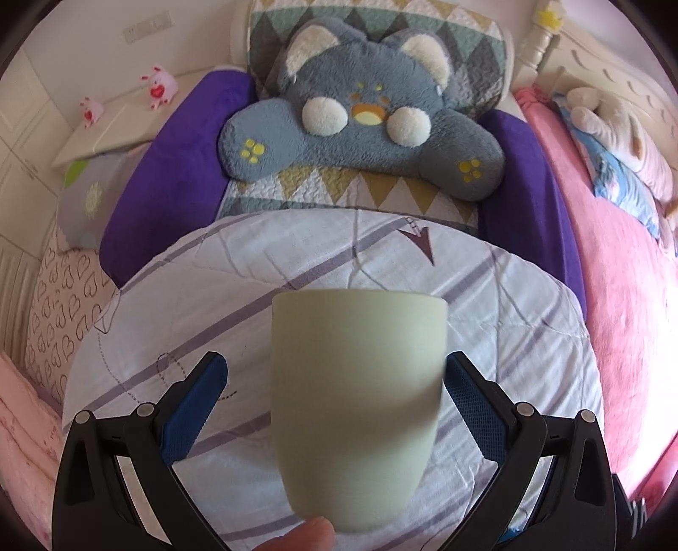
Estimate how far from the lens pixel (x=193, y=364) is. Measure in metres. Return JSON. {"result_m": 0.141}
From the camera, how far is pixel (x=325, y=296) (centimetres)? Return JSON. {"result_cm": 8.5}
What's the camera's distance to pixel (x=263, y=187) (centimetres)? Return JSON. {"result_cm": 58.3}
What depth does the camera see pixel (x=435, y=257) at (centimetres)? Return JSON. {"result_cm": 16.7}
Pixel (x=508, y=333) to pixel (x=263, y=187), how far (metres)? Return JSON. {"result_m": 0.581}
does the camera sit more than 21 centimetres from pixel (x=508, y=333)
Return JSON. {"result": false}
